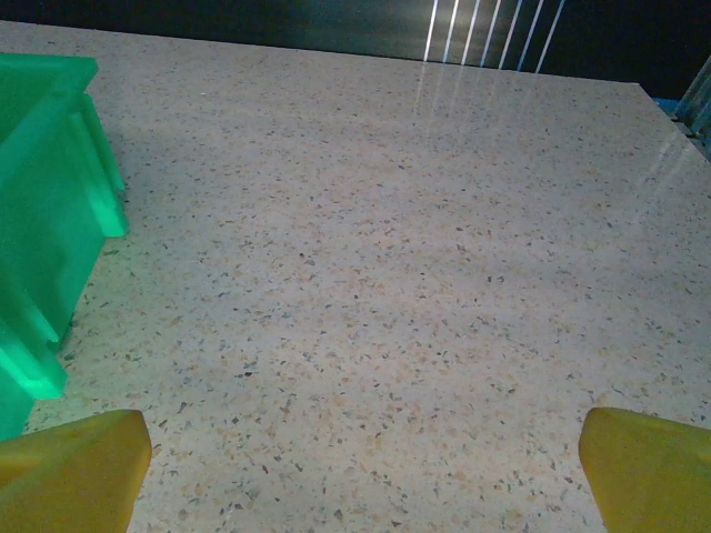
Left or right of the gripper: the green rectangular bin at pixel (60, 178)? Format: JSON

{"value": "left"}

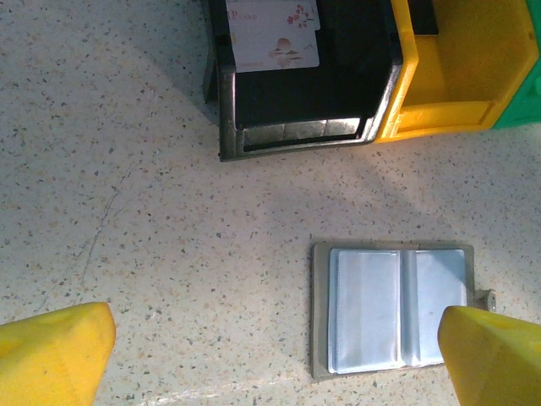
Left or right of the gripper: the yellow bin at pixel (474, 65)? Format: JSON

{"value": "right"}

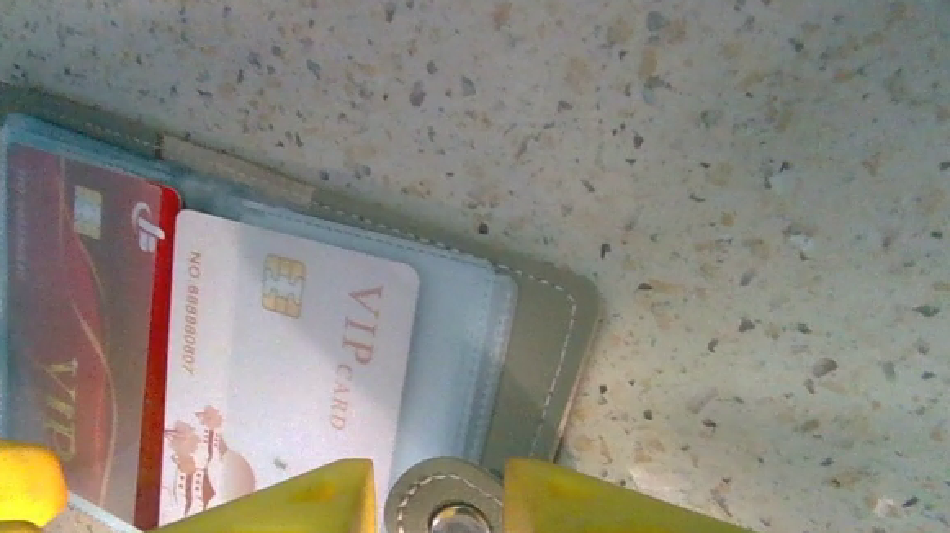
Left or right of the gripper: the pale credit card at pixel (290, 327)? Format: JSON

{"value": "left"}

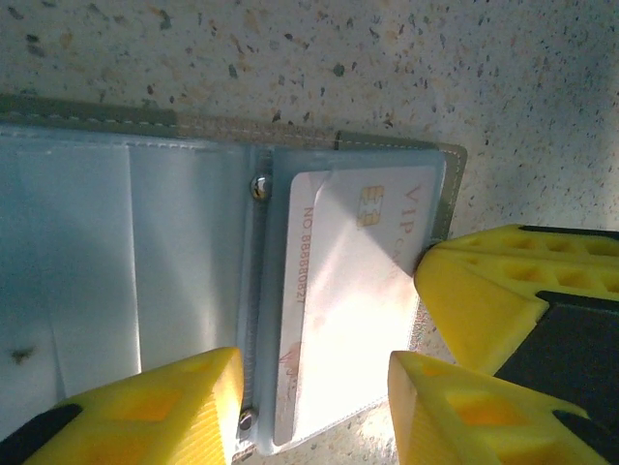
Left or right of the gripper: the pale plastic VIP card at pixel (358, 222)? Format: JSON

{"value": "right"}

